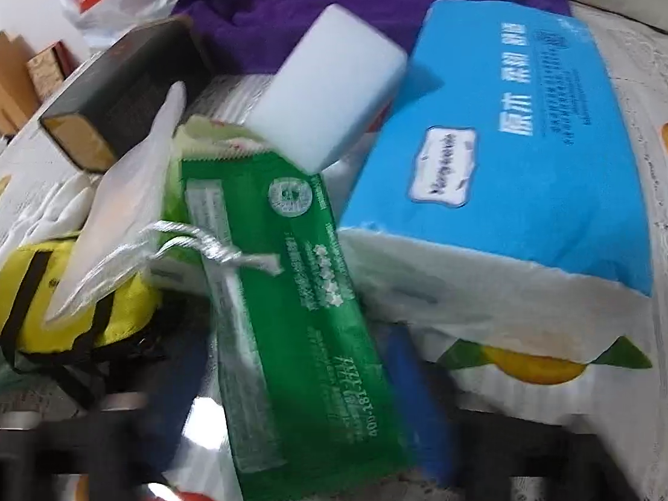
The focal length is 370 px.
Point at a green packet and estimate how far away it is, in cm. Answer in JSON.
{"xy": [306, 395], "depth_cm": 9.9}
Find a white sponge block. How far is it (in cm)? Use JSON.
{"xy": [340, 76], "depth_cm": 10.6}
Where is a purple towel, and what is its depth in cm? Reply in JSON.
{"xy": [253, 16], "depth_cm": 34.0}
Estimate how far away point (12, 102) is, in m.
0.724
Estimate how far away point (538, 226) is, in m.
0.074
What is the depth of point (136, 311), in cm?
12.7
